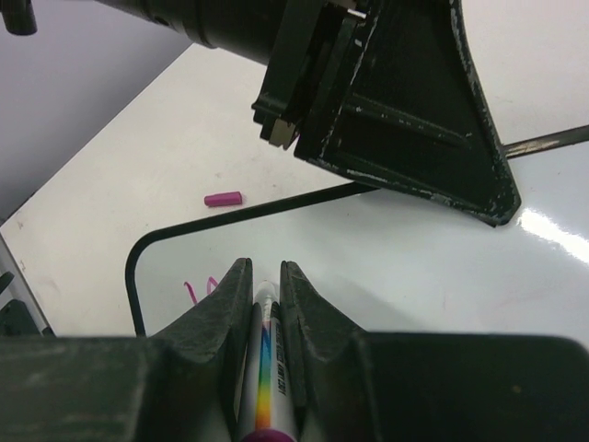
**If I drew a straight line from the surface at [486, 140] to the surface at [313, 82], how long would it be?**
65 mm

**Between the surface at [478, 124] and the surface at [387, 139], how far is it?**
31 mm

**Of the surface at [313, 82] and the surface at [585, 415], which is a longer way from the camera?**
the surface at [313, 82]

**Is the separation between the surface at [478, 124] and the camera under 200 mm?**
yes

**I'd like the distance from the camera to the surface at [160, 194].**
455 mm

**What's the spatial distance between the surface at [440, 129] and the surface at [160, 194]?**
374 mm

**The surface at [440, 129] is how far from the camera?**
143 mm

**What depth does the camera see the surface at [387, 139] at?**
146 mm

